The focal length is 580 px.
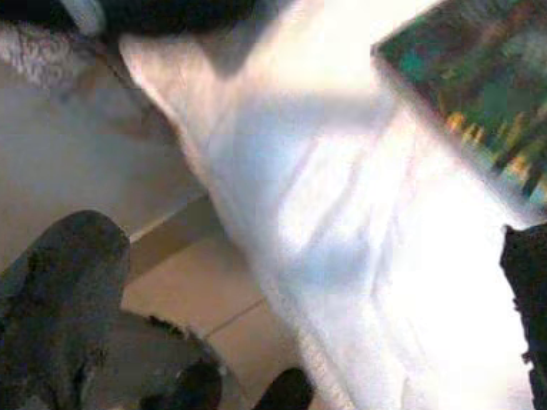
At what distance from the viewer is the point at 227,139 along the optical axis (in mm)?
335

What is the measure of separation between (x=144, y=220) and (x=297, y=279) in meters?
0.675

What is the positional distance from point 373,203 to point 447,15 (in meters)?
0.102

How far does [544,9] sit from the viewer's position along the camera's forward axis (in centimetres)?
26.0

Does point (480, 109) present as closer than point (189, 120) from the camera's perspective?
Yes

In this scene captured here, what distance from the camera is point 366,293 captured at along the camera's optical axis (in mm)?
255

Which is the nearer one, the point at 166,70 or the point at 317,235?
the point at 317,235

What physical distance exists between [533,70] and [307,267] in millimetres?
136

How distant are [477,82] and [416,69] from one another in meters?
0.031

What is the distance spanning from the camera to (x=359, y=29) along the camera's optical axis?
304 mm

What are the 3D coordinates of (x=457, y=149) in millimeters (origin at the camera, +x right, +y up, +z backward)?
(81, 24, -252)

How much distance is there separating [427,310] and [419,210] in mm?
43

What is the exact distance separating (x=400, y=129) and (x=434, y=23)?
0.194 feet

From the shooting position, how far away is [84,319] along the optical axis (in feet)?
0.261

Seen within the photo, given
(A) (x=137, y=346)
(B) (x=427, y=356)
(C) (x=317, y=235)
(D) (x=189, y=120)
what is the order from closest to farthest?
(B) (x=427, y=356), (C) (x=317, y=235), (D) (x=189, y=120), (A) (x=137, y=346)

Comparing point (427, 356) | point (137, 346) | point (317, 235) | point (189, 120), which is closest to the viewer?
point (427, 356)

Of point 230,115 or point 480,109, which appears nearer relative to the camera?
point 480,109

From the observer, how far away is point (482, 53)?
262 millimetres

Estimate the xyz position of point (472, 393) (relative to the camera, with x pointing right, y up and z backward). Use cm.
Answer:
(7.4, -7.0, -21.5)

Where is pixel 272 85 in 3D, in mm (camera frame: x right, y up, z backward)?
(-1, 66, -318)

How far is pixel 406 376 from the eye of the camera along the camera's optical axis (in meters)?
0.233

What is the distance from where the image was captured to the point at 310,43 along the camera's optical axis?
315 millimetres

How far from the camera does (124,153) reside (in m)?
0.850
